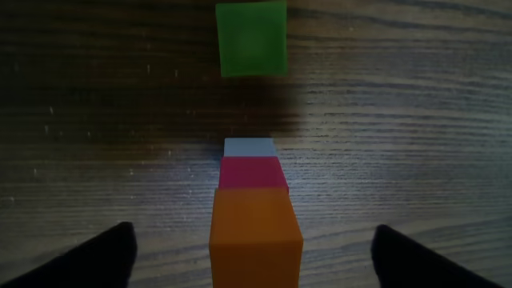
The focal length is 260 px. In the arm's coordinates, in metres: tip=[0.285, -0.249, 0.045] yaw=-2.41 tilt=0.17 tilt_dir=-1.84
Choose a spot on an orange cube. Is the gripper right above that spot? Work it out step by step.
Orange cube: at (255, 214)
Where the gripper would land: (242, 172)
Error right in the picture ≈ 0.000 m
Error up in the picture ≈ 0.020 m (as if seen from straight overhead; perspective puts the point's pixel below the landing spot)
Picture right, in the arm's axes = (cos(yaw), sin(yaw)) = (cos(-2.41), sin(-2.41)) = (-0.744, -0.668)
Picture up, in the arm's axes = (-sin(yaw), cos(yaw)) = (0.668, -0.744)
Move = error right × picture right + error up × picture up = 0.000 × (-0.744, -0.668) + 0.020 × (0.668, -0.744) = (0.013, -0.015) m
Target = tip + move = (0.285, -0.249) + (0.013, -0.015) = (0.298, -0.264) m
Length of the move = √(0.013² + (-0.015)²) = 0.01985 m
Lined up (within 0.02 m)? 0.01985 < 0.02, so yes
